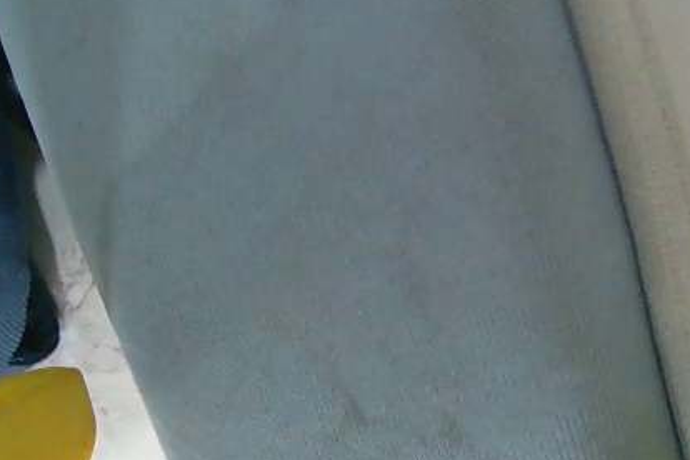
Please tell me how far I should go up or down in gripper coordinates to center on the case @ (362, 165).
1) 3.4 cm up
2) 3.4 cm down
1
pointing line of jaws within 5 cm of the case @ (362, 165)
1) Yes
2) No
1
